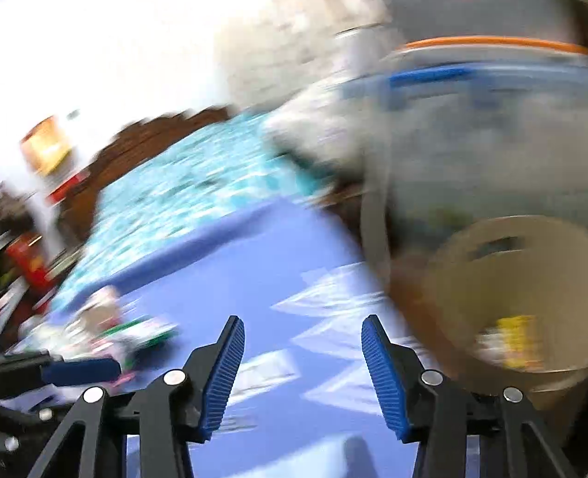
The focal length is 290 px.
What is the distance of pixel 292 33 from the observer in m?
1.265

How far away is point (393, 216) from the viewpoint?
1.775 ft

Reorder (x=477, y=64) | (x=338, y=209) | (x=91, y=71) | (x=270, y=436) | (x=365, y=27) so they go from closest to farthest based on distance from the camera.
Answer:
(x=270, y=436), (x=477, y=64), (x=365, y=27), (x=338, y=209), (x=91, y=71)

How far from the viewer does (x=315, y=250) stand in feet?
1.174

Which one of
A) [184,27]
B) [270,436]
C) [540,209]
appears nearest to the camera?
[270,436]

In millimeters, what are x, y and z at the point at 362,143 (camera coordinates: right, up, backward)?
(132, 188, -526)

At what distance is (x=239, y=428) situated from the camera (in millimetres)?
168

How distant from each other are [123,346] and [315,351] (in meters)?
0.208

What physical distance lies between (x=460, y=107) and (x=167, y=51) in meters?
2.497

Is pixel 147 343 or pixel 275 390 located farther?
pixel 147 343

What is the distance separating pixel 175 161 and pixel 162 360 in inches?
74.77

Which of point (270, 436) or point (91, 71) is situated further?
point (91, 71)

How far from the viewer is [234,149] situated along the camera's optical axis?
5.028ft

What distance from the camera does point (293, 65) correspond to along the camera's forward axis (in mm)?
1439

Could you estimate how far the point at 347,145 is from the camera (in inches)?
20.95

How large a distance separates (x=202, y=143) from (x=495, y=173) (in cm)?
201.2

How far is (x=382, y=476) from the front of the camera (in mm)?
107

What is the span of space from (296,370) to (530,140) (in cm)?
33.7

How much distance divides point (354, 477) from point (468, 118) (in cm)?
36.9

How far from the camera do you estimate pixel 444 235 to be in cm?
43.6

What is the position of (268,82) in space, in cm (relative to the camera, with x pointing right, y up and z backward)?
(-17.9, 105.9, -172.3)

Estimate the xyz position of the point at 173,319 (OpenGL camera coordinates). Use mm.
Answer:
(-156, -102, -335)

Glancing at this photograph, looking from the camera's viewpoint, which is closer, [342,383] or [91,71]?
[342,383]
